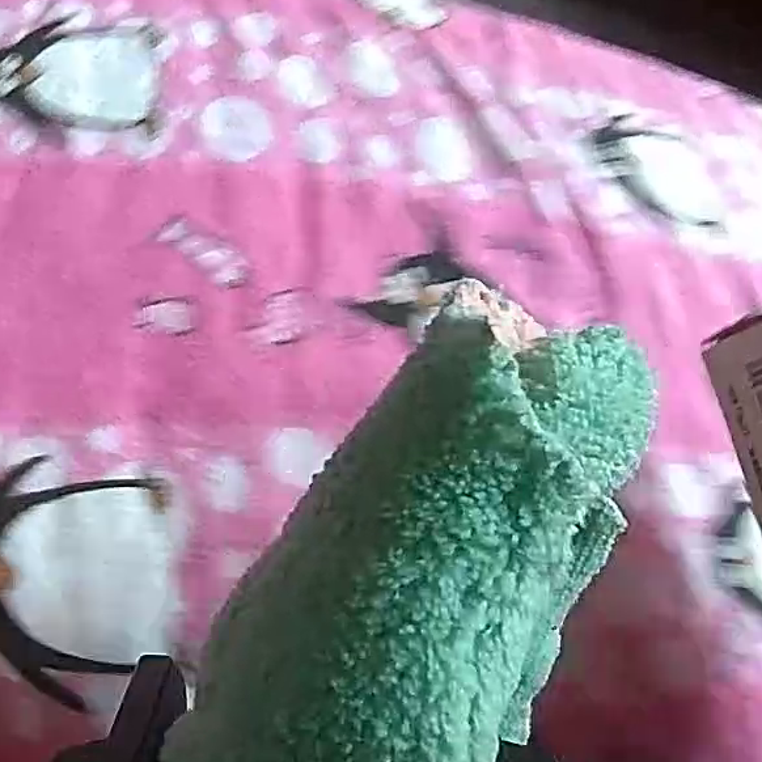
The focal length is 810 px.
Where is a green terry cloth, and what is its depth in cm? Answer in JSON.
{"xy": [389, 642], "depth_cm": 8.4}
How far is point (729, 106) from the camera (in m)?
0.276
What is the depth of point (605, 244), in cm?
22.6
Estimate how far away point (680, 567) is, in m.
0.198
